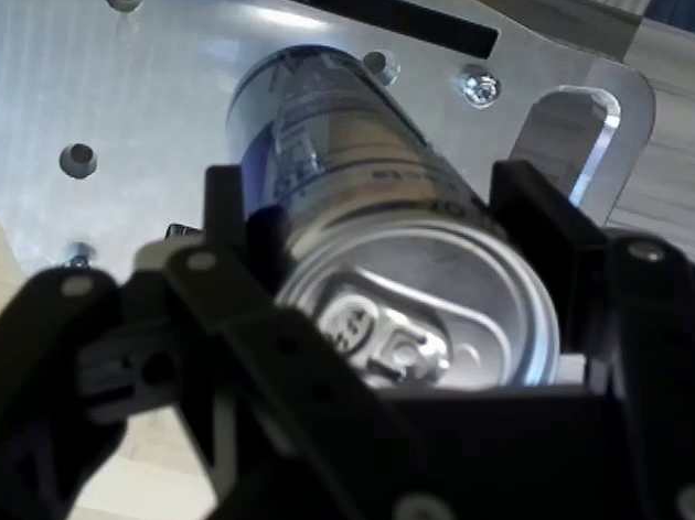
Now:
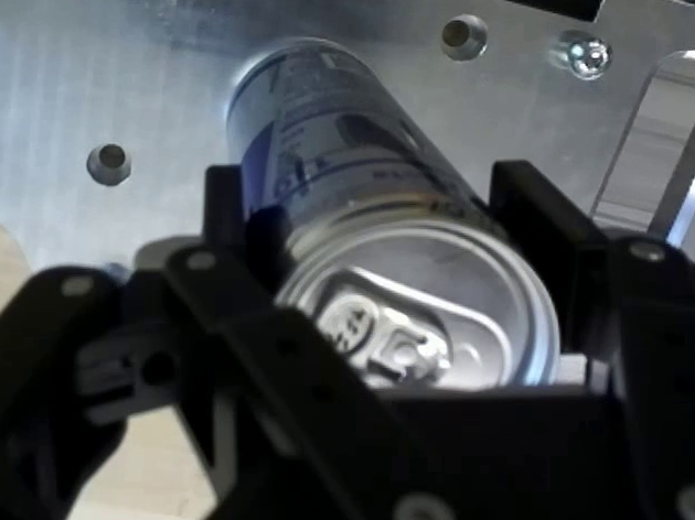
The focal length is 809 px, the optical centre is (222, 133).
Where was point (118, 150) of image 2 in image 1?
[86, 149]
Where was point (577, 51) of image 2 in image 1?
[472, 83]
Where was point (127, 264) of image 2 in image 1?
[91, 244]
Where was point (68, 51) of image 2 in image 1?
[46, 65]
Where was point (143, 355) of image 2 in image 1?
on the gripper
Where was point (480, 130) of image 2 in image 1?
hidden
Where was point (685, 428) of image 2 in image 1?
on the gripper
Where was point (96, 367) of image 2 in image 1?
on the gripper
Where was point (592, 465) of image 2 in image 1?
on the gripper
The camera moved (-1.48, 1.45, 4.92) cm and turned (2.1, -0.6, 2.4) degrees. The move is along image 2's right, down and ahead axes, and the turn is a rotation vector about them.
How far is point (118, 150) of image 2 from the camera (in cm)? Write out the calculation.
Match in image 1: (86, 149)
Lens distortion: small
With the camera's turn undone = (86, 149) rotated by (-2.1, 0.6, -2.4) degrees = (96, 184)
Shift in y = 184 - 150 = 34 px
Pixels from centre = 184 - 133 = 51 px
Depth = (focal length * move down - pixels from centre * move ahead) / shift = (809 * 1.45 - 51 * 4.92) / 34 = (1173.05 - 250.92) / 34 = 922.13 / 34 = 27.1 cm
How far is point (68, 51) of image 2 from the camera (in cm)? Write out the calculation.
Match in image 1: (46, 65)
Lens distortion: small
With the camera's turn undone = (46, 65) rotated by (-2.1, 0.6, -2.4) degrees = (53, 102)
Shift in y = 102 - 51 = 51 px
Pixels from centre = 102 - 133 = -31 px
Depth = (focal length * move down - pixels from centre * move ahead) / shift = (809 * 1.45 - (-31) * 4.92) / 51 = (1173.05 - (-152.52)) / 51 = 1325.57 / 51 = 26.0 cm
